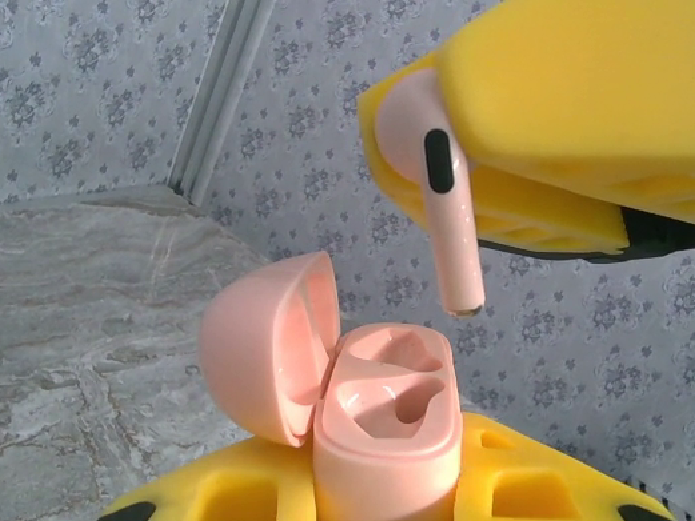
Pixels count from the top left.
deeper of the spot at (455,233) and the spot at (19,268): The spot at (19,268).
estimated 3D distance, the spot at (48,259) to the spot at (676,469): 71 centimetres.
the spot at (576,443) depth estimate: 64 centimetres.
